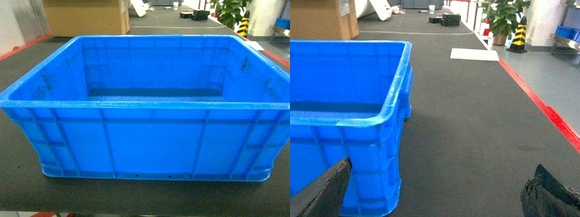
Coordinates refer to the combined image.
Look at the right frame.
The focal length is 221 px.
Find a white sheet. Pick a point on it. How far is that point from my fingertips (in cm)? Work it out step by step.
Where the fingertips would meet: pixel (435, 165), depth ≈ 10.1 cm
White sheet: pixel (474, 54), depth ≈ 103.6 cm
Ahead = object depth − fingertip depth = 103.6 − 10.1 = 93.5 cm
Right of the fingertips ≈ 26.7 cm
Down from the fingertips ≈ -31.2 cm
Straight-line distance = √(ahead² + right² + down²) = √(93.5² + 26.7² + (-31.2)²) = 102.1 cm
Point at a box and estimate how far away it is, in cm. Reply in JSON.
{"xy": [308, 145], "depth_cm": 23.9}
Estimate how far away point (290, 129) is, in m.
0.228
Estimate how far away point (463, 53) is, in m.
1.045
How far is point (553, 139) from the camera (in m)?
0.486
